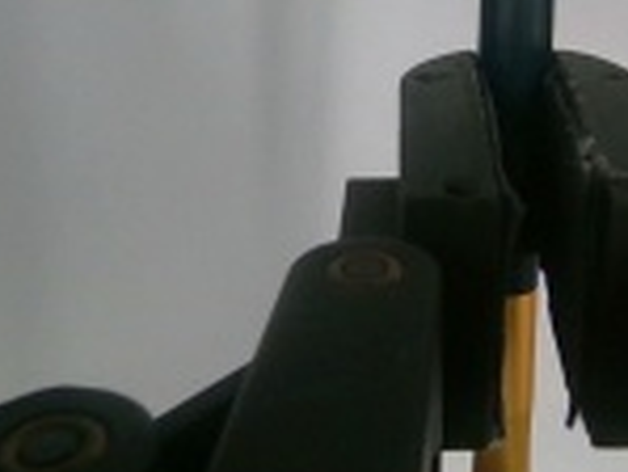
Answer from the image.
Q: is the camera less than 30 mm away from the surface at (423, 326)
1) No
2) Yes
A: 1
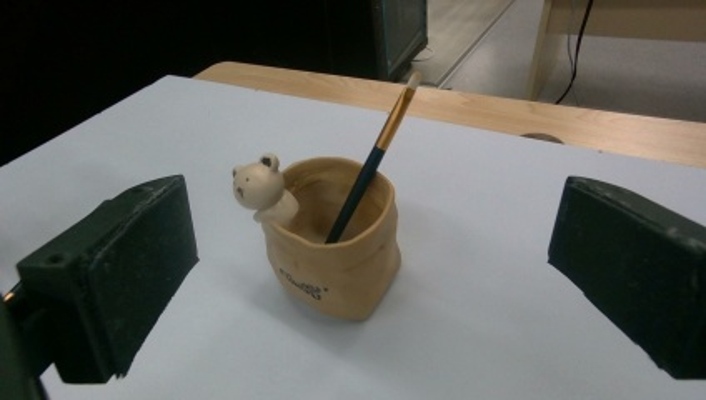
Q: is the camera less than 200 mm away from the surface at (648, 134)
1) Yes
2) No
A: 2
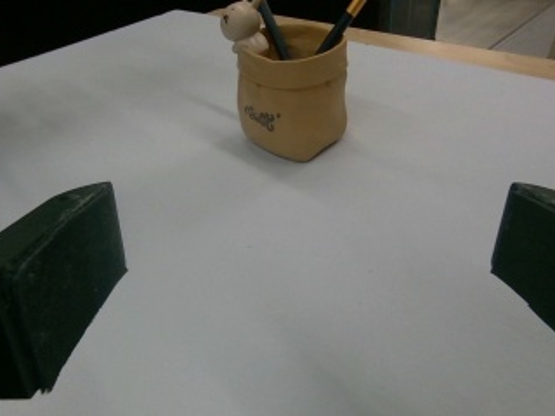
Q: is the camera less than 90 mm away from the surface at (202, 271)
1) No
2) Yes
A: 1
